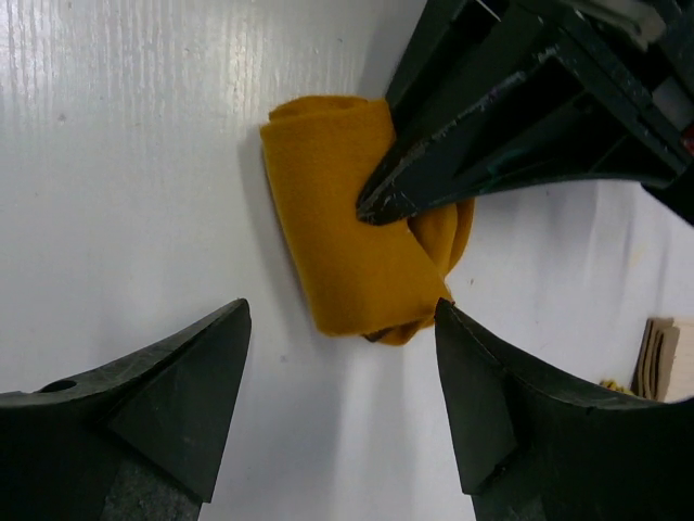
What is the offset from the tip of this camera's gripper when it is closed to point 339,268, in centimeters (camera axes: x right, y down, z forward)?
(0.0, -1.5, 0.5)

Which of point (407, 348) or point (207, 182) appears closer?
point (207, 182)

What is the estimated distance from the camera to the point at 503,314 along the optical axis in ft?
0.755

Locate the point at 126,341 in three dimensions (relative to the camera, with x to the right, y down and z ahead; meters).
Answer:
(-0.083, 0.030, 0.153)

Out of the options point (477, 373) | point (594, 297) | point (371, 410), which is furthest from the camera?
point (594, 297)

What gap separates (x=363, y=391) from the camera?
199 millimetres

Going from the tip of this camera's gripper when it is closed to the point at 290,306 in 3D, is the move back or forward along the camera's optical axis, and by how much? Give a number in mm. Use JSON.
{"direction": "forward", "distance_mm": 28}

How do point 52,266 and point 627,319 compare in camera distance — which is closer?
point 52,266

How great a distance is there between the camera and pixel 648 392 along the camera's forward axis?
0.936 ft

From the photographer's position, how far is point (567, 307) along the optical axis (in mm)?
252

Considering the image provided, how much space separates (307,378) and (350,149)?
100 mm

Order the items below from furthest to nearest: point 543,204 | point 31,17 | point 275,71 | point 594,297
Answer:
point 594,297, point 543,204, point 275,71, point 31,17

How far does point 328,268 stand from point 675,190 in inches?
6.55

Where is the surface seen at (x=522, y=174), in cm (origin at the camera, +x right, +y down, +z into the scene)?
(6.0, -3.1, 15.4)

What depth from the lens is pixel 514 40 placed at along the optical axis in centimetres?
11.3

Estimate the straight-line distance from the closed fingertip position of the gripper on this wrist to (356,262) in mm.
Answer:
19

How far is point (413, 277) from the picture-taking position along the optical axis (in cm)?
16.4

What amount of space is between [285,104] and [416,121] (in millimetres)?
50

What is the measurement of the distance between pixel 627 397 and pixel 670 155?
119 mm

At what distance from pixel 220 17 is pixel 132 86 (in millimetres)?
39

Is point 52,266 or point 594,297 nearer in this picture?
point 52,266

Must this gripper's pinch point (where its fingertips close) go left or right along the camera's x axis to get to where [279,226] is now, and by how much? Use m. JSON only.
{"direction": "left", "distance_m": 0.025}

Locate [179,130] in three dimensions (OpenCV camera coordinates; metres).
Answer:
(-0.063, -0.045, 0.150)

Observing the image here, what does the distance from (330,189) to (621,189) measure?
8.04 inches

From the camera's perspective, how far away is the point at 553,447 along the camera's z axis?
0.193 ft

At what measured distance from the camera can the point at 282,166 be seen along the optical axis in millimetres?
147

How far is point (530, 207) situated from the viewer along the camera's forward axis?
8.95 inches
